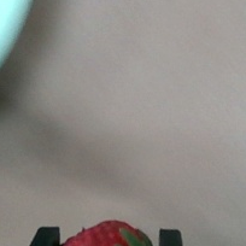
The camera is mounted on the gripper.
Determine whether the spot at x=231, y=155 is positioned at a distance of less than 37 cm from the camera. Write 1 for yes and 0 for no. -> 1
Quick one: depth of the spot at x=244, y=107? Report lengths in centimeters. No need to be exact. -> About 22 cm.
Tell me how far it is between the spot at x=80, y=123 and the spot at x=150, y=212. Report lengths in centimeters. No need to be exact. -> My estimate is 5 cm.
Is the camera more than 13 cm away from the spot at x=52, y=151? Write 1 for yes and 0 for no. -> 1
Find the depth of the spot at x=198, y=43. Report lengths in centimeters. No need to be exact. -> Estimated at 21 cm.
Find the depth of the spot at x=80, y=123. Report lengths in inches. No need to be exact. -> It's about 9 in away.
